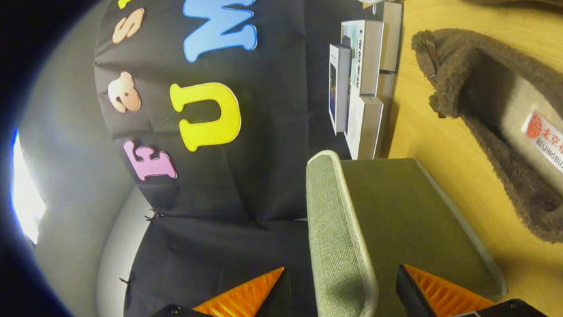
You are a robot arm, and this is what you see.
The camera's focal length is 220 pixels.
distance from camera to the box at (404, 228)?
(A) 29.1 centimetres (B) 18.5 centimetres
(B)
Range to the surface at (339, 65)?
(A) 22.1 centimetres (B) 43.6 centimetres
(B)
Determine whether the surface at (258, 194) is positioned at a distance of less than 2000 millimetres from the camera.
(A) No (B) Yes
(B)
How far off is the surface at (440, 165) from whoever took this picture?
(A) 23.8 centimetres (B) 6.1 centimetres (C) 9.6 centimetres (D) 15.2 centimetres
(A)
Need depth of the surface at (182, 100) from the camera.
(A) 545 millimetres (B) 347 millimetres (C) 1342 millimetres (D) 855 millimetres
(D)
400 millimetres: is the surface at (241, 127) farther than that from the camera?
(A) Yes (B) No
(A)
